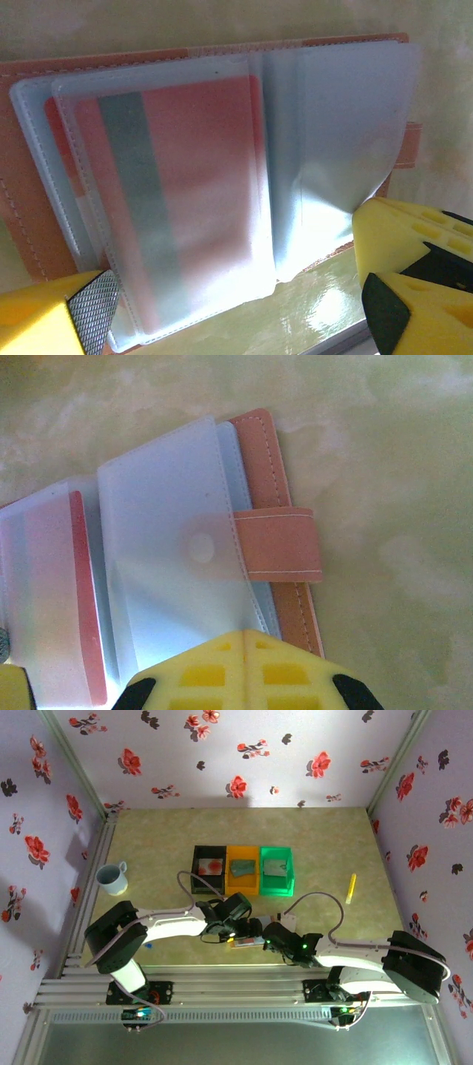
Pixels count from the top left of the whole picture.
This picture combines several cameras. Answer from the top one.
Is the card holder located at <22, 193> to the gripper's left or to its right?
To reach the card holder located at <22, 193>, the hand has to go left.

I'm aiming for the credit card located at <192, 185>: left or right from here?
Horizontally, the credit card located at <192, 185> is offset from the gripper to the left.

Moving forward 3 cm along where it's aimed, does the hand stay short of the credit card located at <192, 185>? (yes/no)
No.

